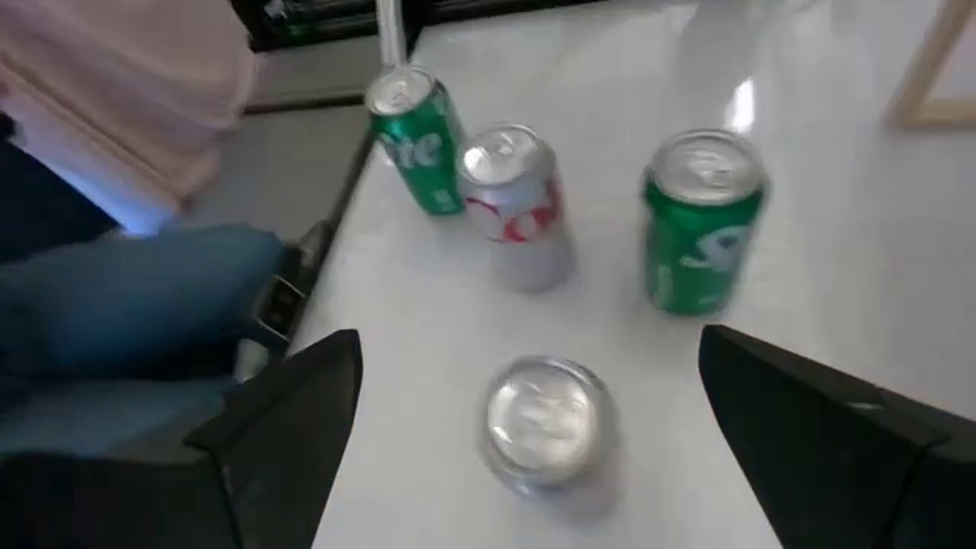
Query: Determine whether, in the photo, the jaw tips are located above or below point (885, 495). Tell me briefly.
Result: In the photo, the jaw tips are above point (885, 495).
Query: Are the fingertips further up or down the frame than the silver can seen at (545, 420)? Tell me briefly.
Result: The fingertips are further up in the frame.
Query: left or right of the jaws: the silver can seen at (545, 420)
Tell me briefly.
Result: From the hand's current position, the silver can seen at (545, 420) is to the right.
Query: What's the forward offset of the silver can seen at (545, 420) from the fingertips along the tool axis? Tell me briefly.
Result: The axial distance from the jaws to the silver can seen at (545, 420) is 7.9 centimeters.
